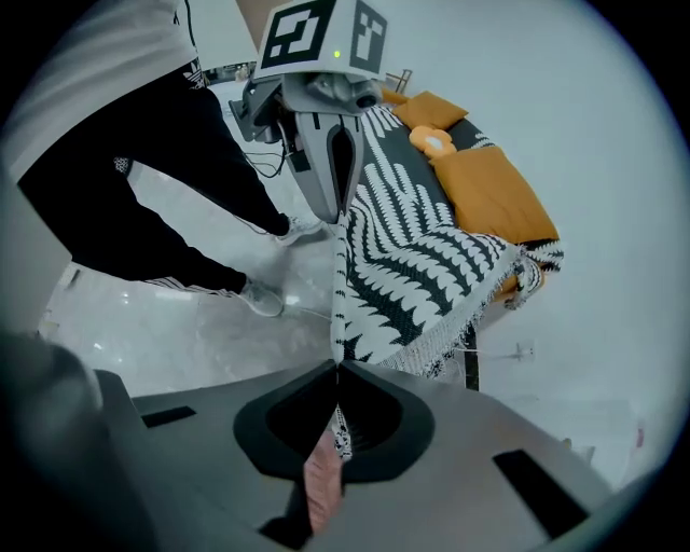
how far away is pixel 299,226 from pixel 206,232
Use inches.
Answer: 24.2
Which is closest to the camera between pixel 206,232 and pixel 418,156?
Answer: pixel 418,156
In this picture, how far from the camera is pixel 260,356 in inches?
Answer: 26.0
Which one's further back, pixel 411,195 or pixel 221,245?
Answer: pixel 221,245
